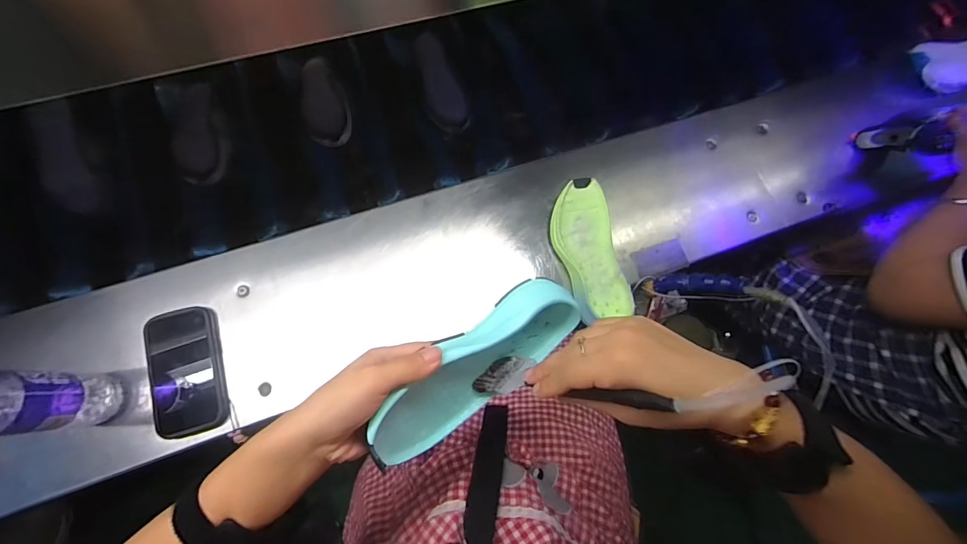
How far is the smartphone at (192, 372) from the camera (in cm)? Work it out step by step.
Edge pixels: (174, 310), (193, 435)
Actual size across the line of sight ≈ 16.3 cm
Size in the image = √((193 − 174)² + (435 − 310)²) = 126 px
Focal length ≈ 410 px
Depth = focal length × actual size ÷ size in the image = 410 × 16.3 ÷ 126 = 53.0 cm
